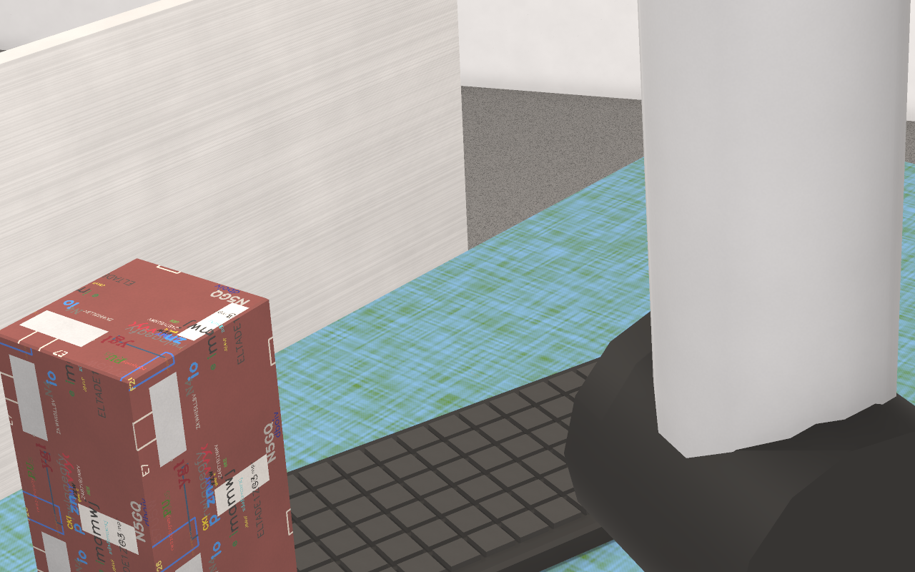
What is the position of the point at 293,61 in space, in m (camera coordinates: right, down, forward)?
(-0.128, -0.175, 1.320)

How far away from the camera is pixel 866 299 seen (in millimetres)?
519

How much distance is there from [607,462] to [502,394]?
31.7cm

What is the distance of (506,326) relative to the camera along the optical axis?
1005 millimetres

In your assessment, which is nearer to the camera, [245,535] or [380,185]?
[245,535]

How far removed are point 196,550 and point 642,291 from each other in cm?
47.2

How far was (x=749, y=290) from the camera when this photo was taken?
1.676ft

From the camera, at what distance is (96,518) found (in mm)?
619

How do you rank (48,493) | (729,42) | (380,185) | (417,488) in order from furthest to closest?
1. (380,185)
2. (417,488)
3. (48,493)
4. (729,42)

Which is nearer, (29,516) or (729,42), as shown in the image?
(729,42)

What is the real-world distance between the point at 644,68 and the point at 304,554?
353mm

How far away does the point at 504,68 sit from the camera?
3091 mm

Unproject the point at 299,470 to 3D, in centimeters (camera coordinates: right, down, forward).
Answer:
(-7.9, 9.2, 84.8)

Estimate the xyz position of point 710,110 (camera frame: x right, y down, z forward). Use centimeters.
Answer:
(7.3, -5.1, 48.9)

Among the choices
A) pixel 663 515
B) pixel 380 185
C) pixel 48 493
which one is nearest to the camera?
pixel 663 515

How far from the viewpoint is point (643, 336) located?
600 mm

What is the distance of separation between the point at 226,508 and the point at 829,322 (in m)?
0.243

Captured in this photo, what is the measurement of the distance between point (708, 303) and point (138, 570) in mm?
236

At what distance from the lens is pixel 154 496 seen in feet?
1.966

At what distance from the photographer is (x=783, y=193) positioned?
0.493 meters

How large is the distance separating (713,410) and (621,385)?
60 millimetres

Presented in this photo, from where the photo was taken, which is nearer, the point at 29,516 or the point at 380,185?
the point at 29,516

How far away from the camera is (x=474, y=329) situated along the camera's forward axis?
39.48 inches
